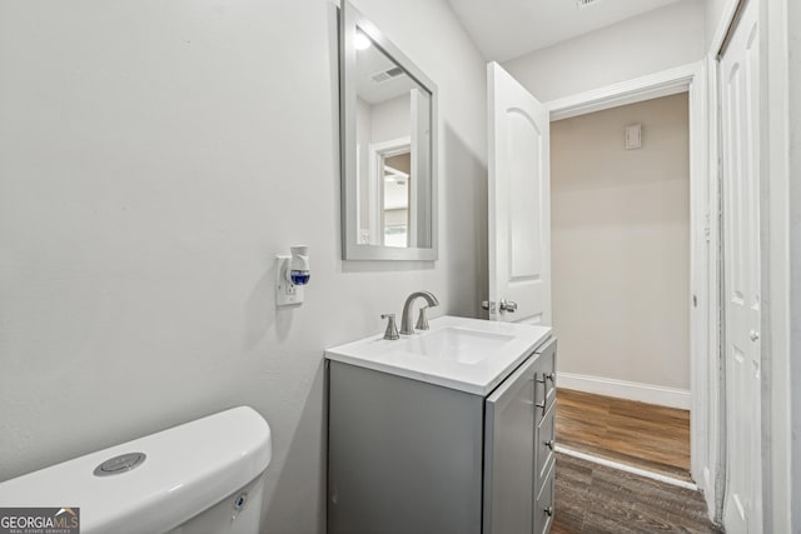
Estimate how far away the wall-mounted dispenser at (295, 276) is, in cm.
88.3
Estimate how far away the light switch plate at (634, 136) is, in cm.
258.8
